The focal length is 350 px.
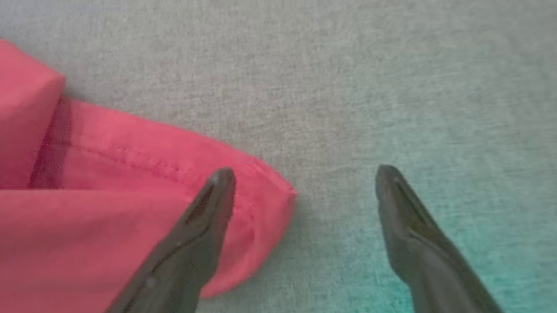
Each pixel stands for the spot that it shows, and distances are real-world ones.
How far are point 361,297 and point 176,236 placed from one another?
0.058 meters

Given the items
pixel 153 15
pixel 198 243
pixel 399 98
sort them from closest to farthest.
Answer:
1. pixel 198 243
2. pixel 399 98
3. pixel 153 15

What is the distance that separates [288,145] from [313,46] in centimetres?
4.4

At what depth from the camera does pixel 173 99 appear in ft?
0.460

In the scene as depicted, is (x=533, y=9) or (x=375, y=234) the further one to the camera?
(x=533, y=9)

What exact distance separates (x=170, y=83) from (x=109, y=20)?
5.3 cm

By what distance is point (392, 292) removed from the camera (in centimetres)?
10.3

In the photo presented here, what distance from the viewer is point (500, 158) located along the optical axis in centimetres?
11.1

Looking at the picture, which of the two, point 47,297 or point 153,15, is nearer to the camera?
point 47,297

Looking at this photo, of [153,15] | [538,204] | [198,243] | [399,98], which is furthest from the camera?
[153,15]

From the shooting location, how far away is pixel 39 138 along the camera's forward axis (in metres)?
0.130

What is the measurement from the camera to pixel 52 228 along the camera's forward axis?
10.3 cm

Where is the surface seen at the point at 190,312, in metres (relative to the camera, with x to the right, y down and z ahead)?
(-0.019, 0.034, 0.076)

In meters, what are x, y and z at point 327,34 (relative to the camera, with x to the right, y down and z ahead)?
(0.020, -0.050, 0.141)

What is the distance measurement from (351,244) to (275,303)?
0.030 meters

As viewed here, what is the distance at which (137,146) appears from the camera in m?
0.127

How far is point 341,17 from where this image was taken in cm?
14.3

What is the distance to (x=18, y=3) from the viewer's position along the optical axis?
0.184 metres

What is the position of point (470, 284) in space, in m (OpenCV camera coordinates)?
(0.038, 0.025, 0.067)

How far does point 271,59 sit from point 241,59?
13 millimetres

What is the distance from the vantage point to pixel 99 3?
6.75 inches

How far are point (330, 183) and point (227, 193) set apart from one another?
3.8cm
